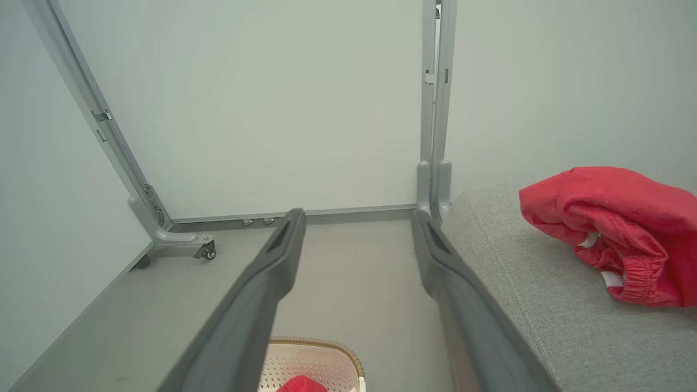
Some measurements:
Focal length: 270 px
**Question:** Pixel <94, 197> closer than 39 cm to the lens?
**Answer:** no

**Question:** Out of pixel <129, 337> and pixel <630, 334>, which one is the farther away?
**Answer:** pixel <129, 337>

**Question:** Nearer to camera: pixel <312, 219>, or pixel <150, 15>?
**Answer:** pixel <150, 15>

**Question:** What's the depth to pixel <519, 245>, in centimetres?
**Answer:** about 34.8 cm

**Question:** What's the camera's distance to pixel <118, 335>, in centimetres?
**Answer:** about 70.0 cm

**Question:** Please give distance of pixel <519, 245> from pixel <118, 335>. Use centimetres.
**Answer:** about 97.6 cm

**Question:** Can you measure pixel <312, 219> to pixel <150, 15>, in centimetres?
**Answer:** about 76.4 cm

